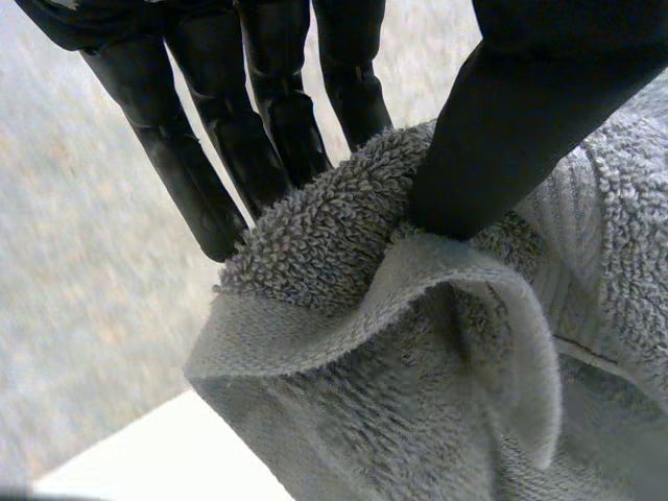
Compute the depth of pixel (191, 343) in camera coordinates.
0.663 m
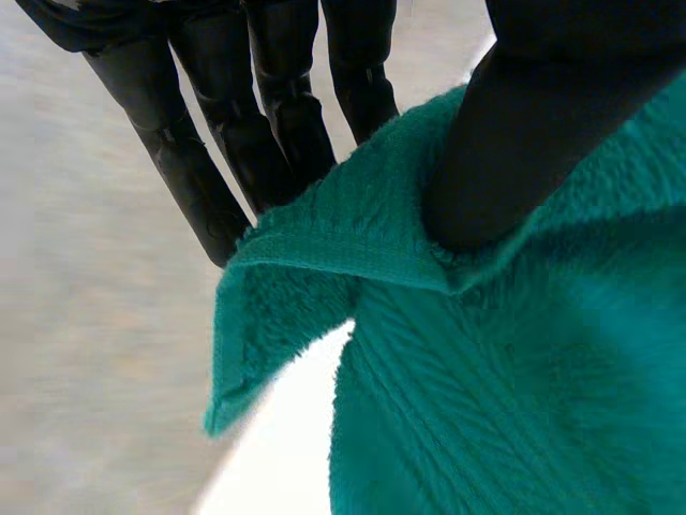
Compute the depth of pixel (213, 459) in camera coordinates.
0.496 m
